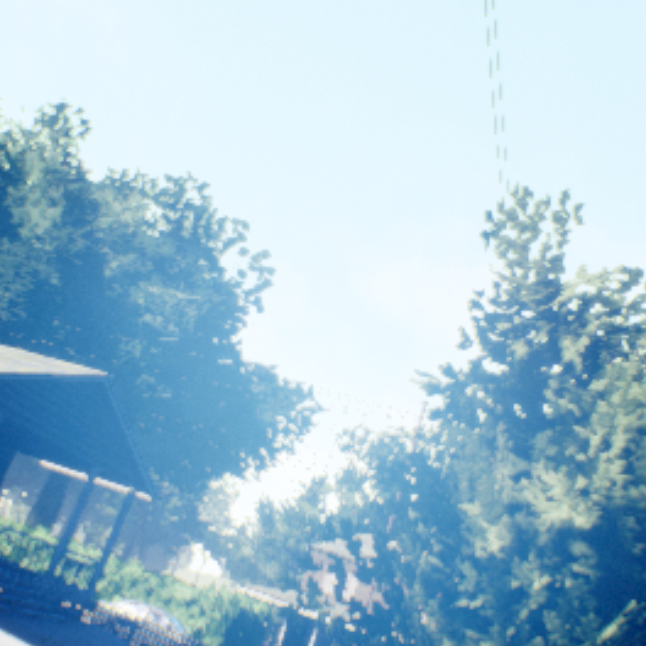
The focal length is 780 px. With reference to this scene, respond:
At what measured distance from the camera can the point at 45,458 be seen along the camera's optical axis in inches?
1050

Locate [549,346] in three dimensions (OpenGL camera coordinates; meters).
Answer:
(1.90, -0.20, -6.56)

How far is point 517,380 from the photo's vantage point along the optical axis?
6.62m

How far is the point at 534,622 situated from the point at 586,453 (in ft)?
4.38

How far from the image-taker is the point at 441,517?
612cm

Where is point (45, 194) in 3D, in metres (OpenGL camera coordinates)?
(-24.89, 11.49, -70.01)

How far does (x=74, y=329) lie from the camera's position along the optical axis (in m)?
66.3

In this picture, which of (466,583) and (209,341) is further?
(209,341)

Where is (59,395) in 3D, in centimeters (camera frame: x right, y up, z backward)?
(-706, -195, -2102)

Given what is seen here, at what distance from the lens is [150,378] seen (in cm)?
6634

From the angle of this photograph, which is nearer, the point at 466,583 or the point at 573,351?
the point at 466,583

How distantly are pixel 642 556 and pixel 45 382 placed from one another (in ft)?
58.2

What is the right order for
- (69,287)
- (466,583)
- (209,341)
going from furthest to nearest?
(209,341), (69,287), (466,583)

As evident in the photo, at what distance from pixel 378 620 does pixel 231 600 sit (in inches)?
1564

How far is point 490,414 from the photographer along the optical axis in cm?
609

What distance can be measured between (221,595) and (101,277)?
3531cm

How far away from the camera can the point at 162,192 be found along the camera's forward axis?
234ft

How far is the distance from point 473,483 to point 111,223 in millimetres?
67552

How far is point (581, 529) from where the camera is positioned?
17.6 ft

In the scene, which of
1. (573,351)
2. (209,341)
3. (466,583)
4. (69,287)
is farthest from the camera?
(209,341)

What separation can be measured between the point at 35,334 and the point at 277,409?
72.4 ft

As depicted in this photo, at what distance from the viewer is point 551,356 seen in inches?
257
